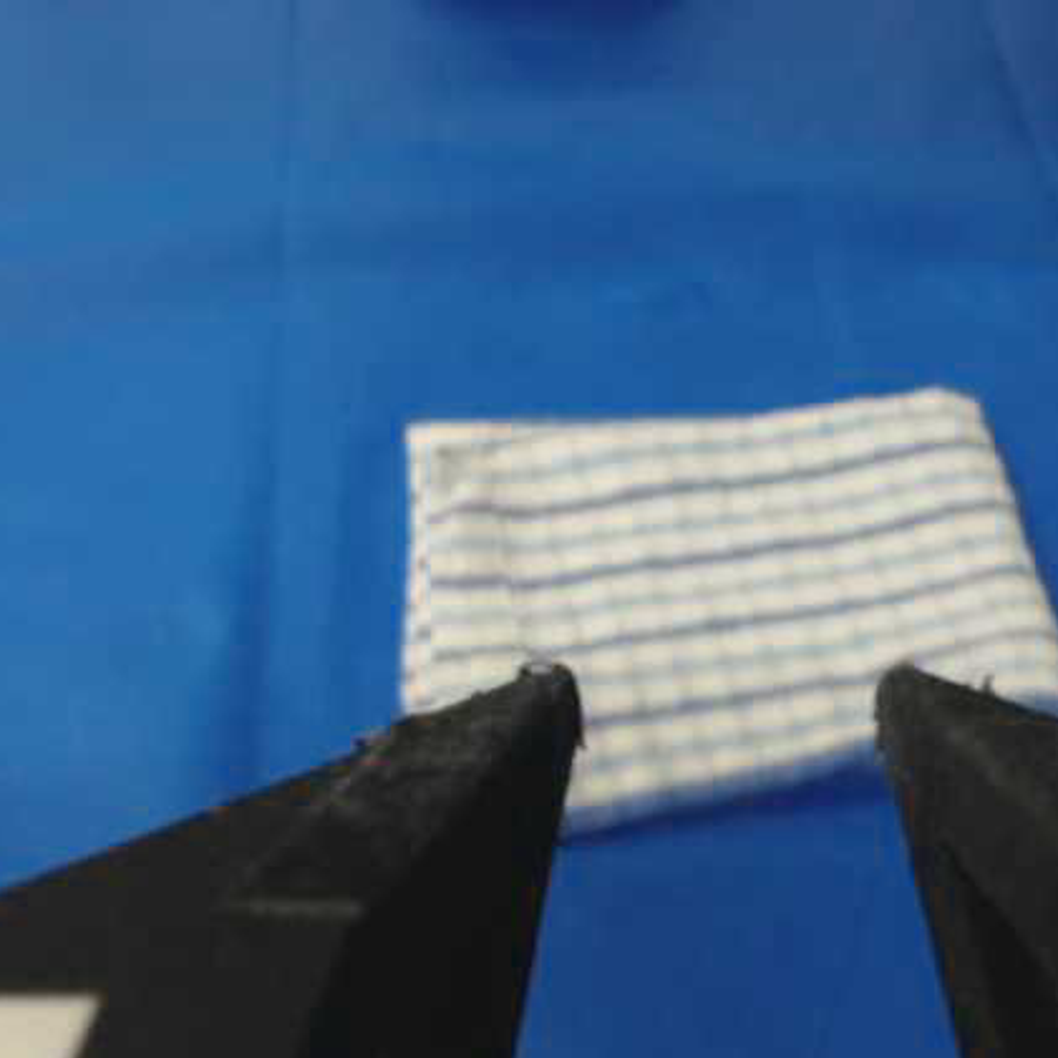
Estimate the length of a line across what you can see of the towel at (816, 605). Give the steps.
Actual size ≈ 18.3 cm
Edges: (405, 634), (1043, 590)
Size in the image = √((1043 - 405)² + (634 - 590)²) = 640 px
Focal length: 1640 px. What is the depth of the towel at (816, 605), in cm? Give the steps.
Depth = focal length × actual size / size in the image = 1640 × 18.3 / 640 = 46.9 cm
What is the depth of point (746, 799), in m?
0.432
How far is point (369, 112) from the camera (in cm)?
62.9
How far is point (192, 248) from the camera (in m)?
0.575
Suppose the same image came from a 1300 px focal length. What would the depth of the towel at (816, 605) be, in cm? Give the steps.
Depth = focal length × actual size / size in the image = 1300 × 18.3 / 640 = 37.2 cm
